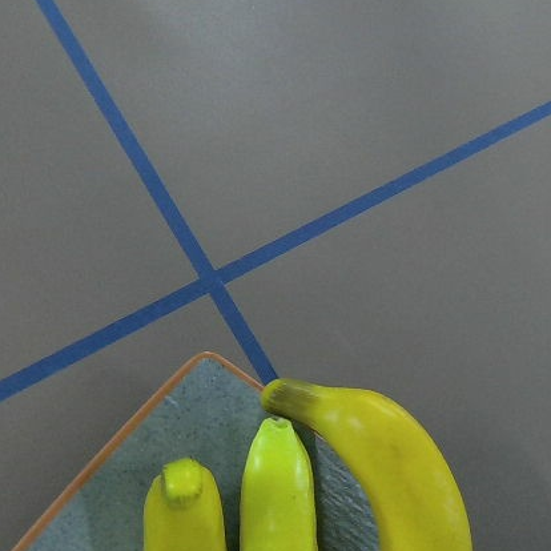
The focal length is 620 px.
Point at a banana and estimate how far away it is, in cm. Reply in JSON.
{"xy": [278, 549], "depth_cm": 26.6}
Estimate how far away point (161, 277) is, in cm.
36.3
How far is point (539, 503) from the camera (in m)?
0.38
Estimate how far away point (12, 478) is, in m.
0.31
